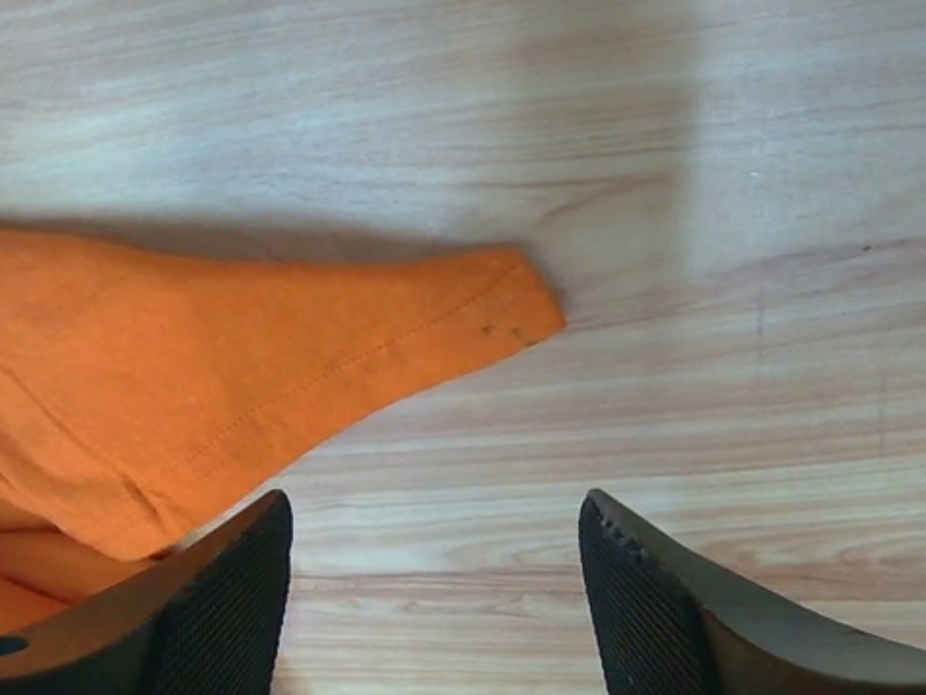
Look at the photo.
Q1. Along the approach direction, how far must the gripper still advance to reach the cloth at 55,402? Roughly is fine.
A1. approx. 5 cm

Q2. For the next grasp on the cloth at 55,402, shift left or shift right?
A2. left

